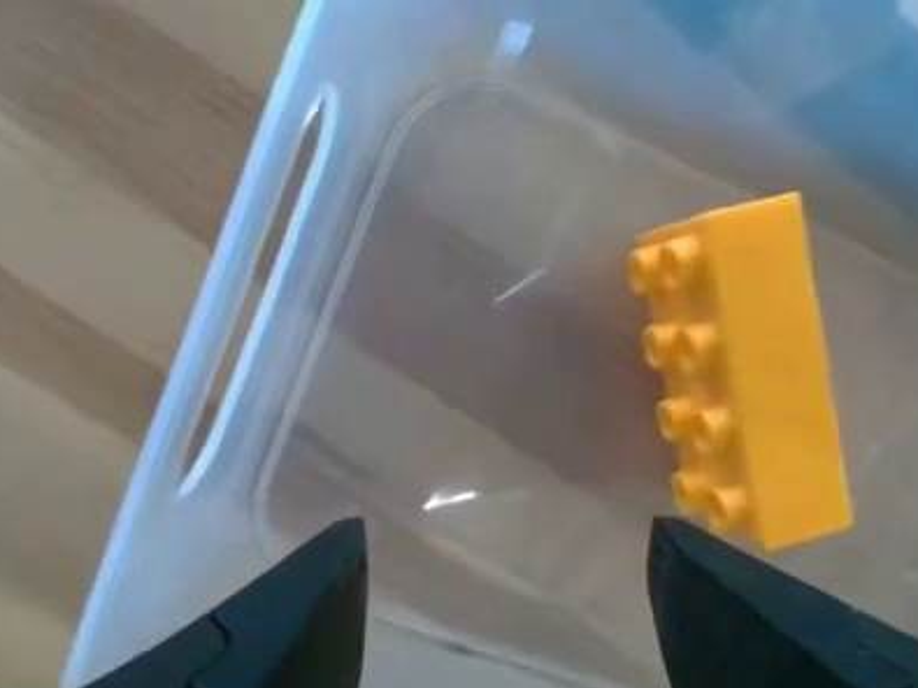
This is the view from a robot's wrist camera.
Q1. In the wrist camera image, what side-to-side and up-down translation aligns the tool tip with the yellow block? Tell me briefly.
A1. Correction is 4.5 cm to the right and 1.6 cm up.

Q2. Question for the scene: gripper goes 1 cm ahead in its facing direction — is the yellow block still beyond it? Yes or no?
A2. Yes.

